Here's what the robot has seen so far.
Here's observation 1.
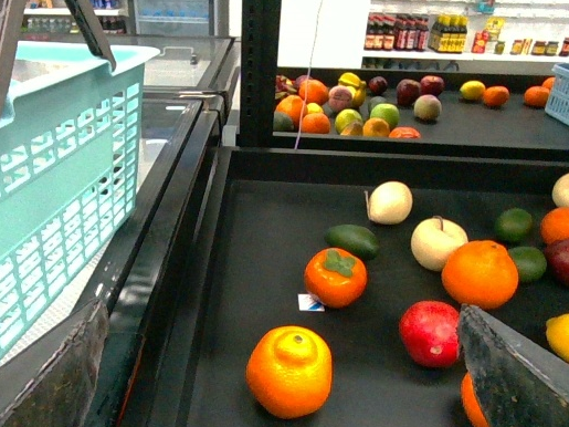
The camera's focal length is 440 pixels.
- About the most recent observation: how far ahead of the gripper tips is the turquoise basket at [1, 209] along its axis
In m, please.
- roughly 0.177 m
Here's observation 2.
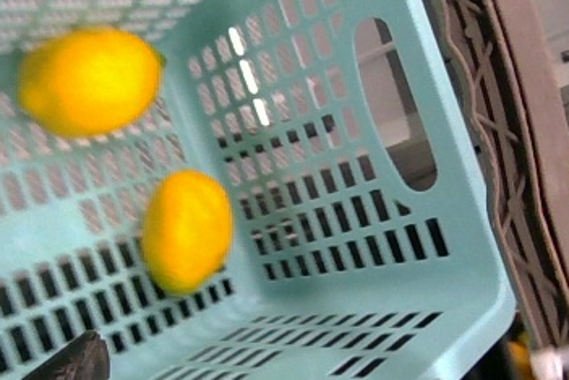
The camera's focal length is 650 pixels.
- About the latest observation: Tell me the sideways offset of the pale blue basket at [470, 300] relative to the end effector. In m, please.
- right 0.086 m
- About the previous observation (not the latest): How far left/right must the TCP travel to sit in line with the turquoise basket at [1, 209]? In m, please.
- left 0.167 m
